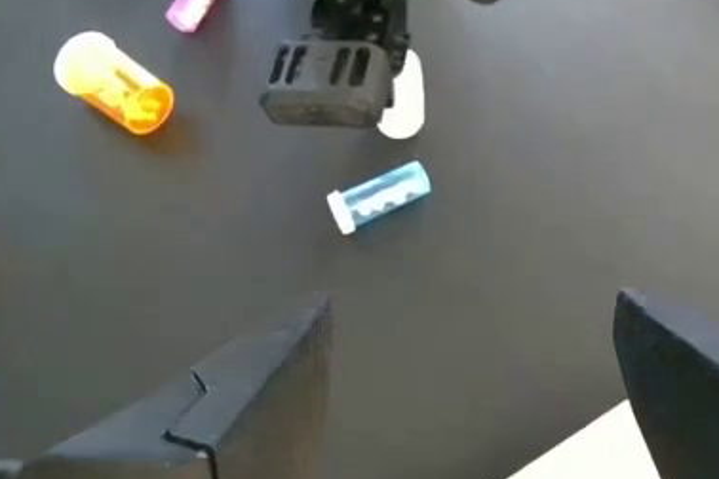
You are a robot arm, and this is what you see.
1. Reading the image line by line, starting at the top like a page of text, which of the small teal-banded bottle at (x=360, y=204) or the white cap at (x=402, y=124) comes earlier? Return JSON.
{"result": "the white cap"}
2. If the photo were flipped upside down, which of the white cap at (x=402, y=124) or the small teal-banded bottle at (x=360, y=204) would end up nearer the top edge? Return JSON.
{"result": "the small teal-banded bottle"}
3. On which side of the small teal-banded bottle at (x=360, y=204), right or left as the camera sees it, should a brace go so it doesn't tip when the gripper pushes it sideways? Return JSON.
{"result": "left"}
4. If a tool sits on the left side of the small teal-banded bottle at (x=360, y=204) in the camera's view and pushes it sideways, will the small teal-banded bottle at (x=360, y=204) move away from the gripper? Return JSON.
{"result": "no"}
